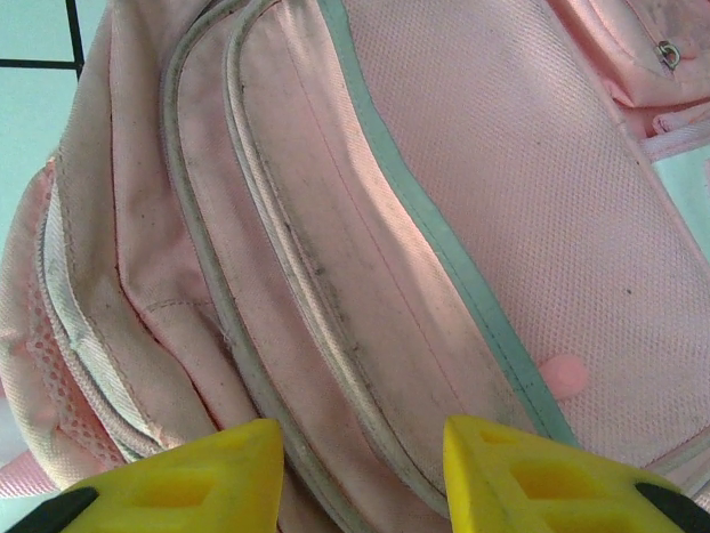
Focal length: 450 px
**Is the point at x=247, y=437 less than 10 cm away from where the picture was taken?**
yes

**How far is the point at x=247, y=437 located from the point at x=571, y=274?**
13.0 cm

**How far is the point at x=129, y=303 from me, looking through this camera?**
13.6 cm

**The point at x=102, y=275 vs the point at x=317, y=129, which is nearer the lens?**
the point at x=102, y=275

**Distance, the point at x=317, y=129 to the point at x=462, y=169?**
5.5 cm

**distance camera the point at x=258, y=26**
17.2 cm

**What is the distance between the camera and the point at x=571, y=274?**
16.2 cm

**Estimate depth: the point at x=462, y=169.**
16.7 cm

